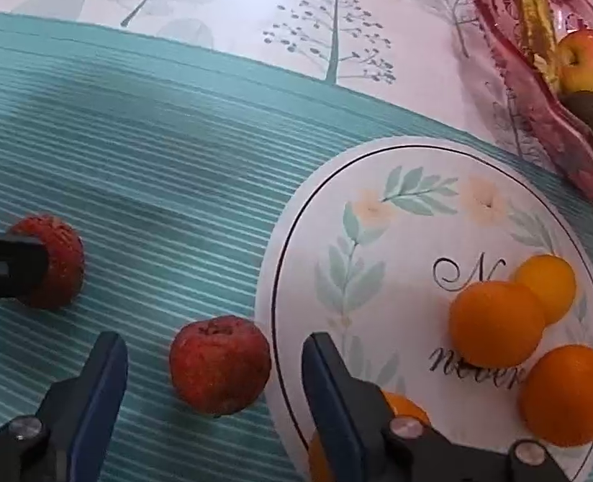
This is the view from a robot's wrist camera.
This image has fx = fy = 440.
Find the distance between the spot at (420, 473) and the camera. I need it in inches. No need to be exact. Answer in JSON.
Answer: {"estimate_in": 3}
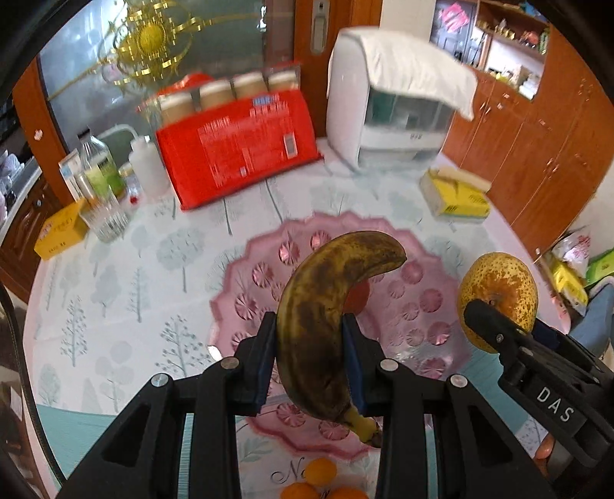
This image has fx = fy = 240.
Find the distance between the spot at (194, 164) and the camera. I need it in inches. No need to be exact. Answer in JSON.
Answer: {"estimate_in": 13}
